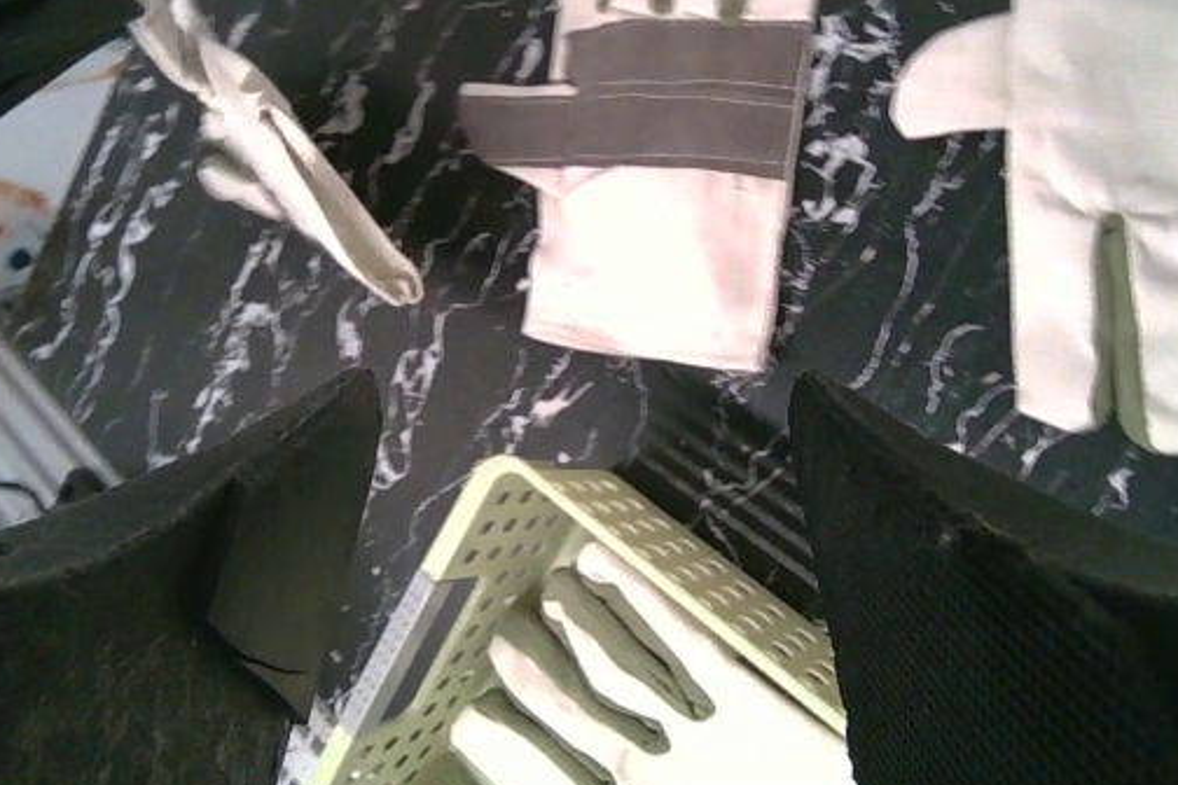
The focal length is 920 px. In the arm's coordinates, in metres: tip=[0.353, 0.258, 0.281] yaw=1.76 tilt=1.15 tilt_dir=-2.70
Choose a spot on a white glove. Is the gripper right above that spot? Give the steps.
White glove: pixel (636, 706)
Where the gripper would land: (905, 437)
Error right in the image ≈ -0.112 m
Error up in the image ≈ -0.111 m
Image right, in the arm's axes = (cos(yaw), sin(yaw)) = (cos(1.76), sin(1.76)) = (-0.188, 0.982)
Image up, in the arm's axes = (-sin(yaw), cos(yaw)) = (-0.982, -0.188)
Move = error right × image right + error up × image up = -0.112 × (-0.188, 0.982) + (-0.111) × (-0.982, -0.188) = (0.130, -0.089) m
Goal = tip + move = (0.353, 0.258) + (0.130, -0.089) = (0.483, 0.169) m
Length of the move = √(0.130² + (-0.089)²) = 0.158 m
Lined up (within 0.02 m)? 0.158 ≥ 0.02, so no
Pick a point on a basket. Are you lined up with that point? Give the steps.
Basket: pixel (522, 519)
Where the gripper would land: (905, 437)
Error right in the image ≈ -0.154 m
Error up in the image ≈ -0.035 m
Image right, in the arm's axes = (cos(yaw), sin(yaw)) = (cos(1.76), sin(1.76)) = (-0.188, 0.982)
Image up, in the arm's axes = (-sin(yaw), cos(yaw)) = (-0.982, -0.188)
Move = error right × image right + error up × image up = -0.154 × (-0.188, 0.982) + (-0.035) × (-0.982, -0.188) = (0.063, -0.145) m
Goal = tip + move = (0.353, 0.258) + (0.063, -0.145) = (0.416, 0.113) m
Length of the move = √(0.063² + (-0.145)²) = 0.158 m
Lined up (within 0.02 m)? 0.158 ≥ 0.02, so no
